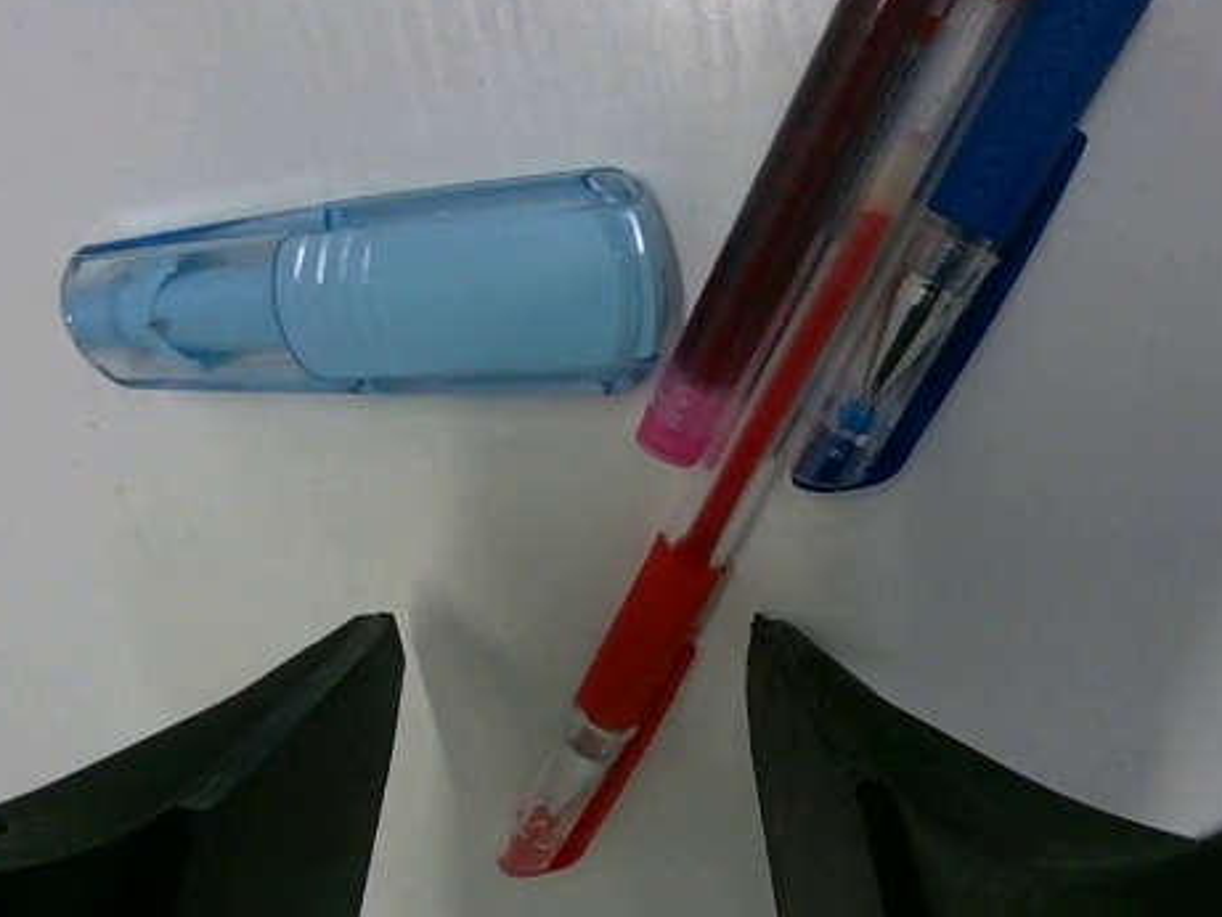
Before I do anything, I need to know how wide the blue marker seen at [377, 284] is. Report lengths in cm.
2.5 cm
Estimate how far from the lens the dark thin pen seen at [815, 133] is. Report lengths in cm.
11.6 cm
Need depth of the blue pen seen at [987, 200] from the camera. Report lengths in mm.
115 mm
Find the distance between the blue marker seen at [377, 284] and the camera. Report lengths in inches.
5.1 in
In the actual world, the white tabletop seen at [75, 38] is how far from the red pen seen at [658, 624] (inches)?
4.4 in
